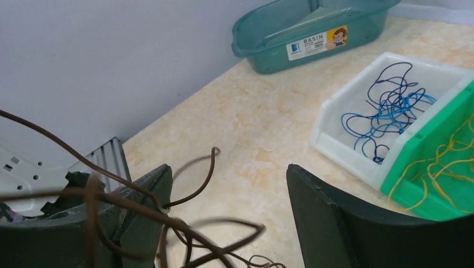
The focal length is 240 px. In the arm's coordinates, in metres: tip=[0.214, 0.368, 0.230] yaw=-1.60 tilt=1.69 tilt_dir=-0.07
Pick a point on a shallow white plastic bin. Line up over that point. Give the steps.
Shallow white plastic bin: at (445, 79)
Spot straight below the gripper: below the image
Error right in the image ≈ 0.245 m
Error up in the image ≈ 0.183 m
Image right, in the arm's axes = (cos(yaw), sin(yaw)) = (cos(-1.60), sin(-1.60)) = (-0.029, -1.000)
Image up, in the arm's axes = (-sin(yaw), cos(yaw)) = (1.000, -0.029)
Move = error right * image right + error up * image up = 0.245 * (-0.029, -1.000) + 0.183 * (1.000, -0.029) = (0.176, -0.250) m
Target = tip + move = (0.214, 0.368) + (0.176, -0.250) = (0.390, 0.118) m
Length of the move = sqrt(0.176^2 + (-0.250)^2) = 0.306 m
Lined up before moving (within 0.02 m)? 0.306 >= 0.02, so no
